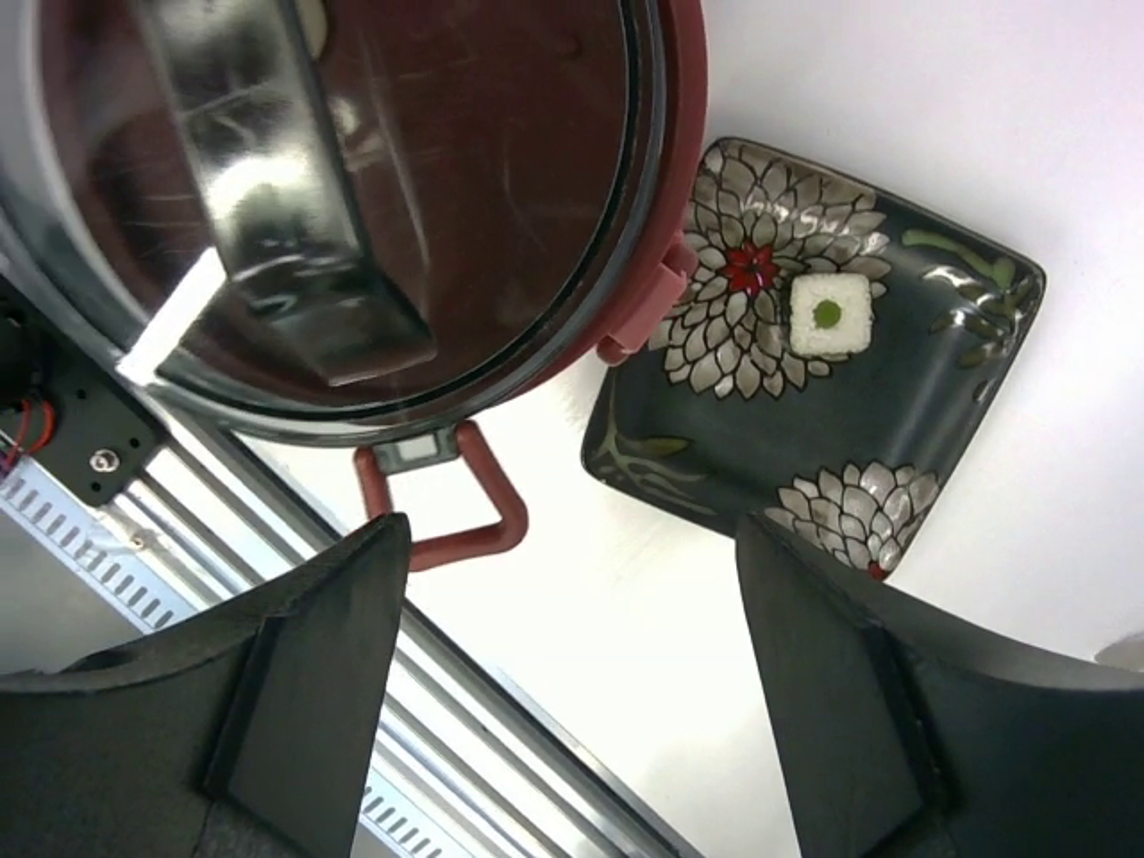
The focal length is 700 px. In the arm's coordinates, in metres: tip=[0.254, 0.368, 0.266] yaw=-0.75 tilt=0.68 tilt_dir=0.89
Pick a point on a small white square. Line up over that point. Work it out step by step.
Small white square: pixel (832, 308)
Going straight down, the gripper lands at: (600, 389)
Error right in the picture ≈ 0.118 m
Error up in the picture ≈ 0.042 m
Picture right, in the arm's axes = (cos(yaw), sin(yaw)) = (cos(-0.75), sin(-0.75)) = (0.732, -0.682)
Picture up, in the arm's axes = (-sin(yaw), cos(yaw)) = (0.682, 0.732)
Move = error right × picture right + error up × picture up = 0.118 × (0.732, -0.682) + 0.042 × (0.682, 0.732) = (0.115, -0.050) m
Goal = tip + move = (0.254, 0.368) + (0.115, -0.050) = (0.369, 0.318) m
Distance to move = √(0.115² + (-0.050)²) = 0.125 m
Lined up before the move (within 0.02 m)? 0.125 ≥ 0.02, so no
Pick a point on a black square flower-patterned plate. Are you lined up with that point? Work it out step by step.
Black square flower-patterned plate: pixel (717, 424)
Going straight down, the gripper lands at: (600, 389)
Error right in the picture ≈ 0.065 m
Error up in the picture ≈ -0.023 m
Picture right, in the arm's axes = (cos(yaw), sin(yaw)) = (cos(-0.75), sin(-0.75)) = (0.732, -0.682)
Picture up, in the arm's axes = (-sin(yaw), cos(yaw)) = (0.682, 0.732)
Move = error right × picture right + error up × picture up = 0.065 × (0.732, -0.682) + (-0.023) × (0.682, 0.732) = (0.032, -0.061) m
Goal = tip + move = (0.254, 0.368) + (0.032, -0.061) = (0.286, 0.307) m
Distance to move = √(0.032² + (-0.061)²) = 0.069 m
Lined up (within 0.02 m)? 0.069 ≥ 0.02, so no
